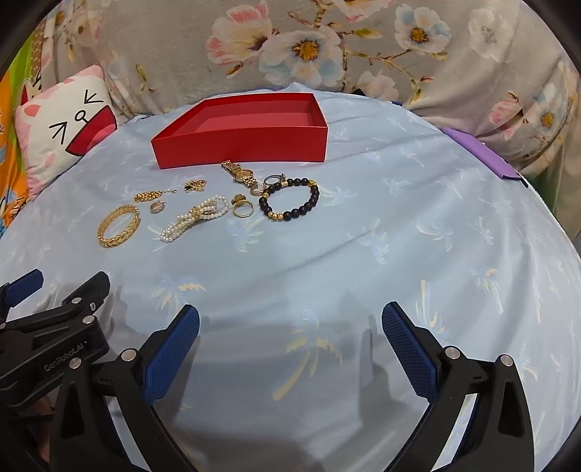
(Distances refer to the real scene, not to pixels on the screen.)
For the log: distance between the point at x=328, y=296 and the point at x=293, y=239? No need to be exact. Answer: Approximately 2 inches
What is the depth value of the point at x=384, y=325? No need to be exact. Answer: Approximately 4 inches
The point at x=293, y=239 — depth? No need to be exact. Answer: Approximately 7 inches
